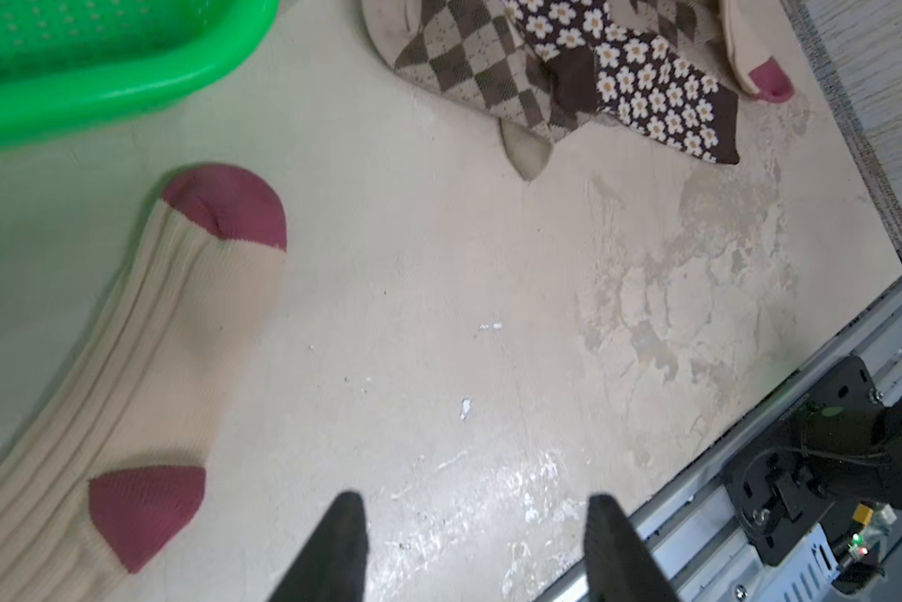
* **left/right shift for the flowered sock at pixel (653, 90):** 5 in to the right
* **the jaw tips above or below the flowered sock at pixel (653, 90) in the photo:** below
